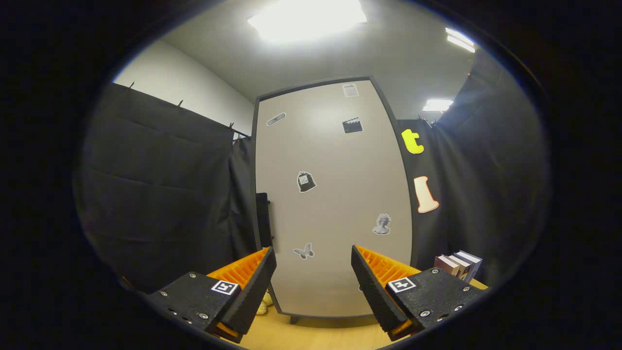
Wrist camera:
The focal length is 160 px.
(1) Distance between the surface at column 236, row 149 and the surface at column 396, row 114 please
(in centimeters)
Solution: about 276.2 cm
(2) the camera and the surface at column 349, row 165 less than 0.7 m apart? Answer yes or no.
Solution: yes
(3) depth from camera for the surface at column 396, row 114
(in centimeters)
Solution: about 238.7 cm
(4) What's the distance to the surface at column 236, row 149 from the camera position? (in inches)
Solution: about 49.6 in
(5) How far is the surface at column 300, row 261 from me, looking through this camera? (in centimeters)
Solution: about 32.2 cm
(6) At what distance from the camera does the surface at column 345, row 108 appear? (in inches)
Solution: about 14.3 in
